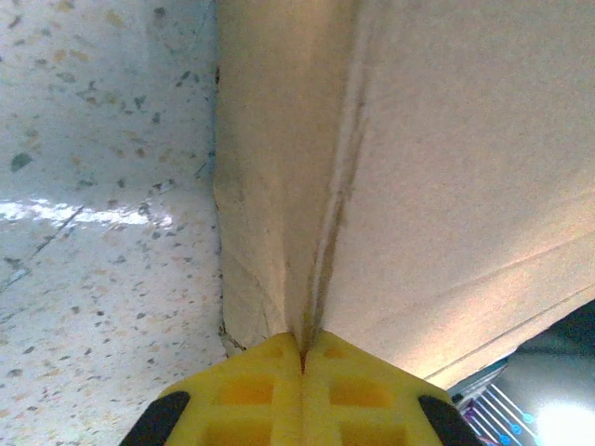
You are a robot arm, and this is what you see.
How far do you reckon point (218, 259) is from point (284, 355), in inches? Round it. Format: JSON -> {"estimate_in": 2}
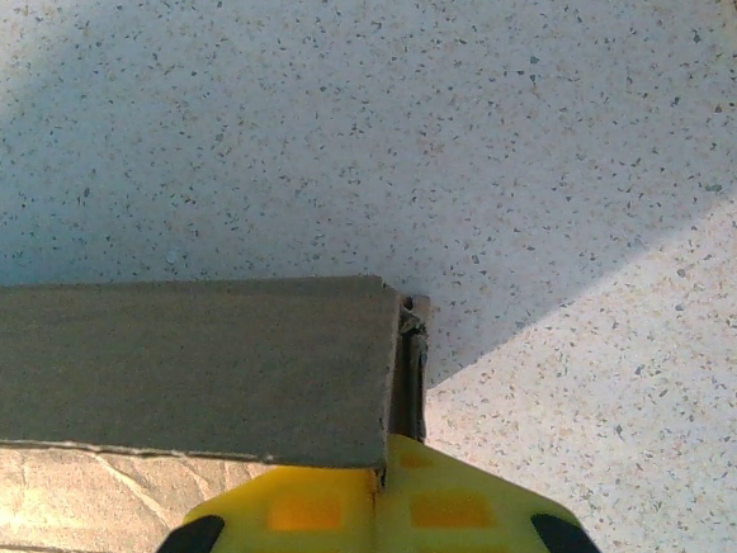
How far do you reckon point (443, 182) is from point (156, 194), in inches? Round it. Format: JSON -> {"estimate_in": 6}
